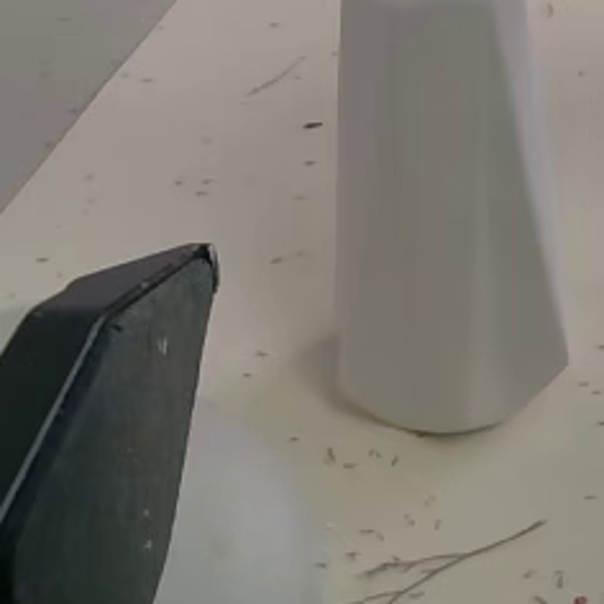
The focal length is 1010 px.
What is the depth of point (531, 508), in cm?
29.0
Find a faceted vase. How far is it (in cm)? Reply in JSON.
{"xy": [449, 206], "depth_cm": 26.3}
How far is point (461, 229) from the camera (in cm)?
26.7
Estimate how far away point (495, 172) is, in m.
0.26
